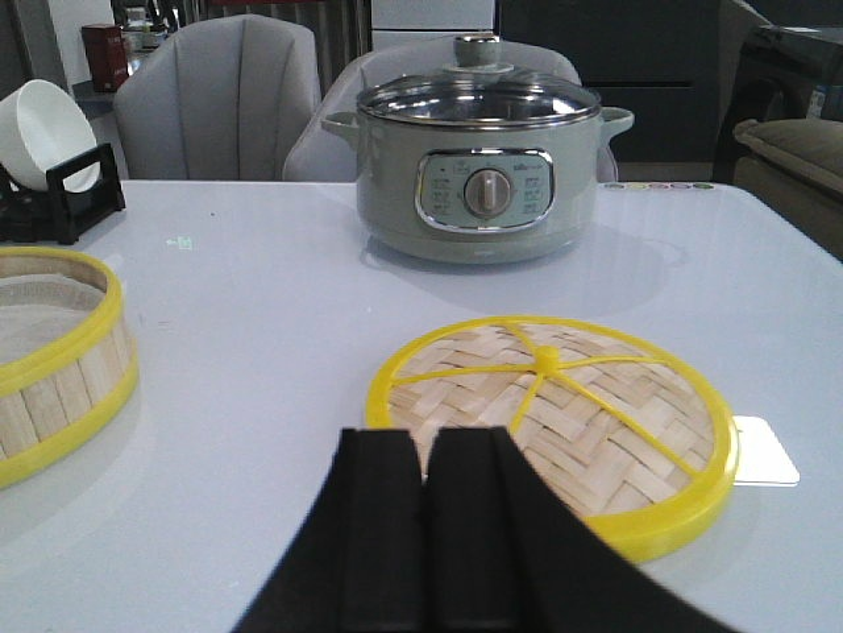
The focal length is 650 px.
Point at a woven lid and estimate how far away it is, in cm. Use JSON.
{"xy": [627, 434], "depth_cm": 35.2}
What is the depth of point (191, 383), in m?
0.455
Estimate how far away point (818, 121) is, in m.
1.474
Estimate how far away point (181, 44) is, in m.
1.485
